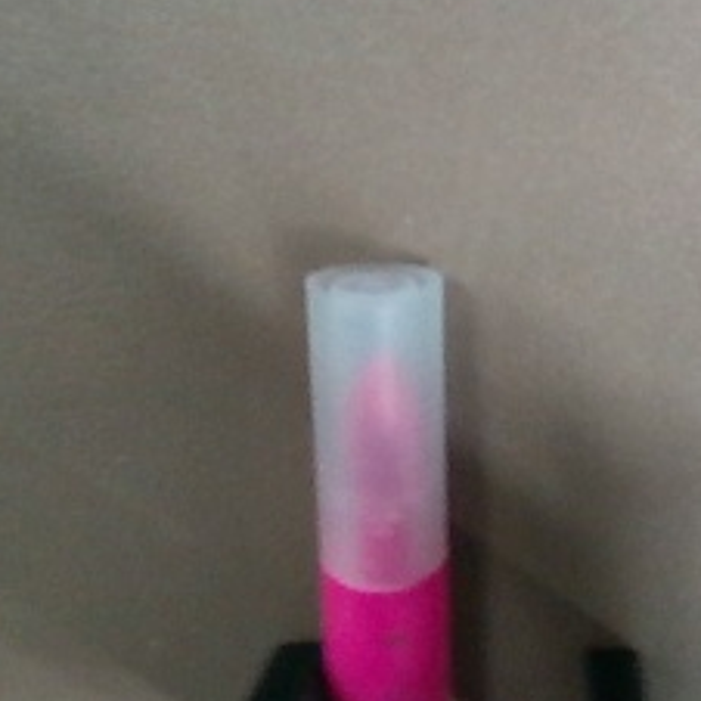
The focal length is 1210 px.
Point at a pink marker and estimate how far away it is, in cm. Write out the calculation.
Position in the image: (376, 314)
Edges: (323, 655), (447, 652)
Span in pixels = √((447 - 323)² + (655 - 652)²) = 124 px
True span ≈ 1.5 cm
Depth = focal length × true span / span in pixels = 1210 × 1.5 / 124 = 14.6 cm
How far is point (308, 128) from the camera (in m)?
0.136
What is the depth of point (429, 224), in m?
0.139
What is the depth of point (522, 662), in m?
0.155
